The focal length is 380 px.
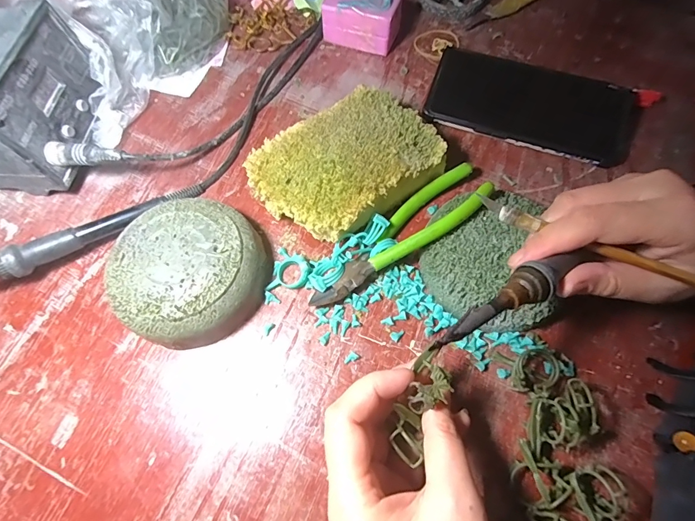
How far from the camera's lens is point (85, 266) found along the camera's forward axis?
29.3 centimetres

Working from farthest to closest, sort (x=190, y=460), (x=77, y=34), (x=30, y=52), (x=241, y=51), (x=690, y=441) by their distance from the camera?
(x=241, y=51) → (x=77, y=34) → (x=30, y=52) → (x=190, y=460) → (x=690, y=441)

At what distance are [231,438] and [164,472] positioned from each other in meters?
0.044

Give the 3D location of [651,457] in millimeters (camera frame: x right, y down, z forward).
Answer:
(185, 120, 230)

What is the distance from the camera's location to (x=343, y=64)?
1.219 ft

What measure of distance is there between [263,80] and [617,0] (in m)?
0.383

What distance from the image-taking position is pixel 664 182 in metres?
0.205

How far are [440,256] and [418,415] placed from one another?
0.108 m

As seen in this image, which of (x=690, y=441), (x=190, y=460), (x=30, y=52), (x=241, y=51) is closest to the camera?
(x=690, y=441)

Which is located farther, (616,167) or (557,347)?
(616,167)

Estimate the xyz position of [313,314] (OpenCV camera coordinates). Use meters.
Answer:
(-0.025, 0.039, 0.272)

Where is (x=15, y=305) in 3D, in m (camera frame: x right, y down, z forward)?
(-0.246, 0.033, 0.280)

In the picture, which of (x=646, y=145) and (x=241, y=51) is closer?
(x=646, y=145)

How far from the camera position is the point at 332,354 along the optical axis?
261 millimetres

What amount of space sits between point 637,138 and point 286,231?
311mm

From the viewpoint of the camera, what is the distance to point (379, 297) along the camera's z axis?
0.275 m

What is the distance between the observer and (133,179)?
0.323 meters

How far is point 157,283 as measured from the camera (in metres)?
0.247

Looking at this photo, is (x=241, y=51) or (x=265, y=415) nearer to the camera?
(x=265, y=415)

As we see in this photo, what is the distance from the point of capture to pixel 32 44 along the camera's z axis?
271 millimetres

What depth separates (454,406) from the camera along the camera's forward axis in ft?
0.800

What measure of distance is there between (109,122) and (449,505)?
37.7 cm

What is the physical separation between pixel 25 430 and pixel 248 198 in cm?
21.7
